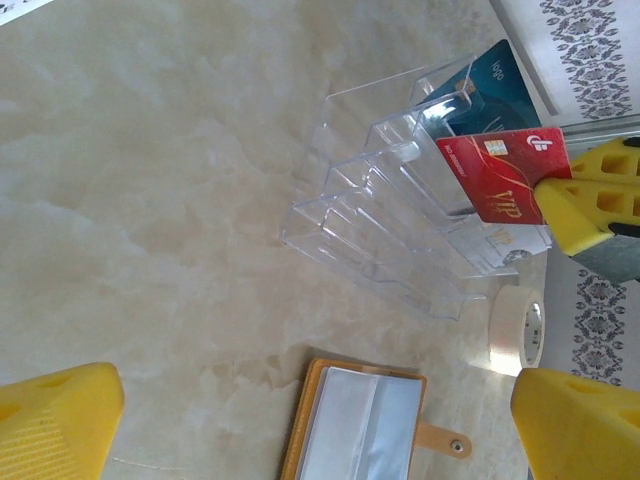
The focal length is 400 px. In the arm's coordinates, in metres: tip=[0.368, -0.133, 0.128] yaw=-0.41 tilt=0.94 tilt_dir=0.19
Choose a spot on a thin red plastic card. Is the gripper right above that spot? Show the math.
Thin red plastic card: at (500, 171)
Going straight down, the gripper lands at: (120, 324)
Error right in the image ≈ 0.133 m
Error up in the image ≈ 0.072 m
Image right, in the arm's axes = (cos(yaw), sin(yaw)) = (cos(-0.41), sin(-0.41)) = (0.917, -0.399)
Image up, in the arm's axes = (-sin(yaw), cos(yaw)) = (0.399, 0.917)
Move = error right * image right + error up * image up = 0.133 * (0.917, -0.399) + 0.072 * (0.399, 0.917) = (0.151, 0.013) m
New position = tip + move = (0.368, -0.133) + (0.151, 0.013) = (0.519, -0.120) m
Distance to move = sqrt(0.151^2 + 0.013^2) = 0.152 m
Lined up (within 0.02 m)? 0.152 >= 0.02, so no
